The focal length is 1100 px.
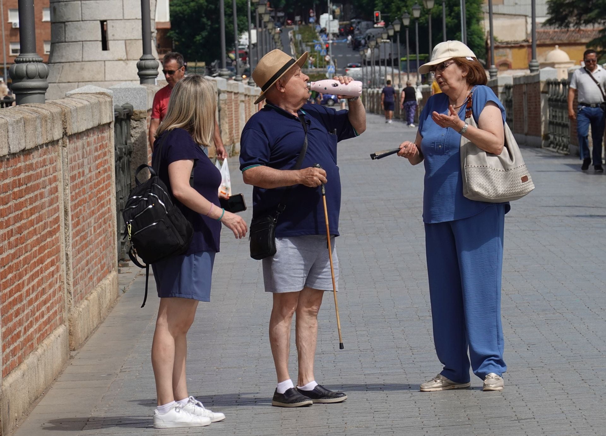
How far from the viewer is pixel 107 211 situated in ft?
30.1

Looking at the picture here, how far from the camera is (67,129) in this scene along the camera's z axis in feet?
23.6

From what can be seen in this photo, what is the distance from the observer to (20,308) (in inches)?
226

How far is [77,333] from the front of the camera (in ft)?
24.0

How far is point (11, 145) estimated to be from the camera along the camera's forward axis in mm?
5473

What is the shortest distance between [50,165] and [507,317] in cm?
338

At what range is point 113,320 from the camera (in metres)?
8.32

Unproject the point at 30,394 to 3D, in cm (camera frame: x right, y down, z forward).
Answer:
(-146, 94, 588)

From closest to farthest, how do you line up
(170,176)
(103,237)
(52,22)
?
(170,176) < (103,237) < (52,22)

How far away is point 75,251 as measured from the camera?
24.5ft

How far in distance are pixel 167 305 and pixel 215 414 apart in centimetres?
61

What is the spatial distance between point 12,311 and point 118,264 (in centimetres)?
508

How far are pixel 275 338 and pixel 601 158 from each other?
45.4ft

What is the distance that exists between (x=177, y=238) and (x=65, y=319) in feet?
6.92

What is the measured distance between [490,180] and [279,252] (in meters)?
1.15

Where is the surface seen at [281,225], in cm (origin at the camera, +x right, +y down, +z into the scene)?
(-11, 4, 566)

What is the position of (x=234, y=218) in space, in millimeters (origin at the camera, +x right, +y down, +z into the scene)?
(-333, 3, 5395)

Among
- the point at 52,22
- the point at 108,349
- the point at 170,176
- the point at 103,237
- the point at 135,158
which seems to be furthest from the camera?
the point at 52,22

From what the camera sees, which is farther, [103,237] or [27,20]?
[103,237]

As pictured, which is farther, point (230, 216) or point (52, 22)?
point (52, 22)

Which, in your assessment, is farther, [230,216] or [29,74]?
[29,74]

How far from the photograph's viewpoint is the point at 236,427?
5445 millimetres

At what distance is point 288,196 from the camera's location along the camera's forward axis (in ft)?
18.5
